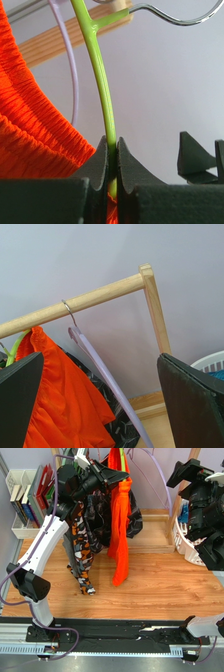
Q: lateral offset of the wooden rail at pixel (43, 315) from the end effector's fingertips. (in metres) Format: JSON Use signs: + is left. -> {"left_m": 0.106}
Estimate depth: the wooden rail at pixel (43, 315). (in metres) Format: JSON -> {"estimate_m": 0.379}
